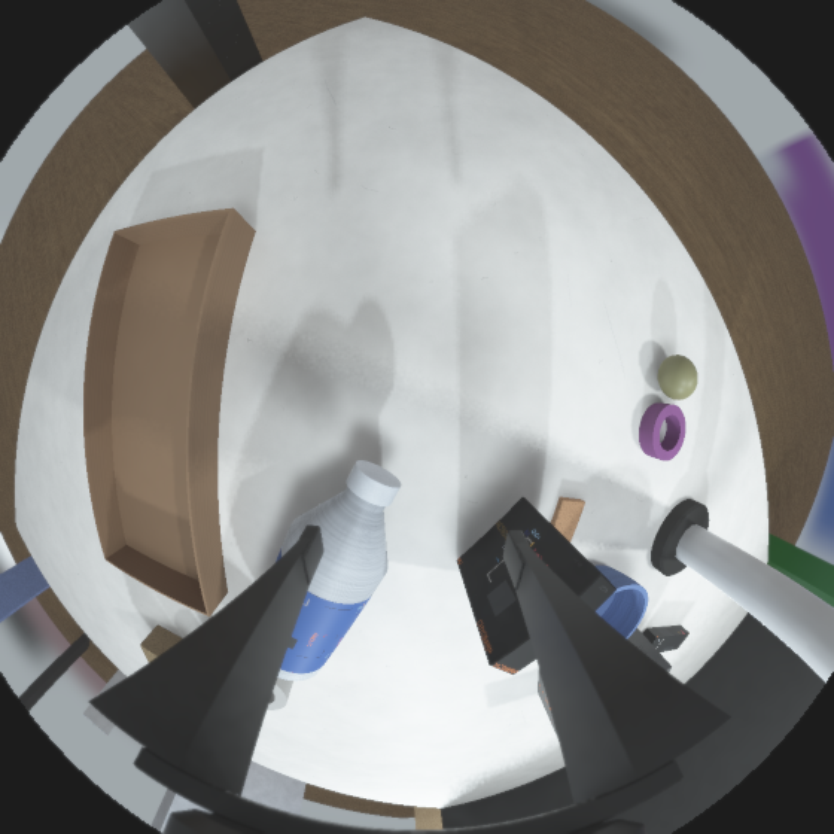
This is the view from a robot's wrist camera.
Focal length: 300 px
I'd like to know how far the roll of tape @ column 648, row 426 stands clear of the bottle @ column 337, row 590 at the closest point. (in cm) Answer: about 20.8 centimetres
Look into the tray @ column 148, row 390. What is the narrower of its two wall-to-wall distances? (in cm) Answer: about 14.2 centimetres
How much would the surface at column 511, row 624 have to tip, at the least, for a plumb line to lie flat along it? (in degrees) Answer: about 0°
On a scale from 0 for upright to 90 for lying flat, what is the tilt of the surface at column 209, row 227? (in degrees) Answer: about 1°
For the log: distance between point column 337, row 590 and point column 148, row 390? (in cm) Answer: about 22.7 centimetres
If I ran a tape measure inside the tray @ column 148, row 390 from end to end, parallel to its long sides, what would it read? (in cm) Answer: about 31.5 centimetres
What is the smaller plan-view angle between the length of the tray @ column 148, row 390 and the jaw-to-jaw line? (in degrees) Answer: about 82°
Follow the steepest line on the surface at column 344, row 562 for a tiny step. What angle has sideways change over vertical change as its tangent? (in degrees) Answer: about 59°
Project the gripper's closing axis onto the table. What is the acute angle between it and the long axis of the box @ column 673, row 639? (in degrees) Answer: about 21°
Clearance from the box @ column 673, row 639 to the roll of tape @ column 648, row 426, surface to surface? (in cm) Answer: about 26.5 centimetres
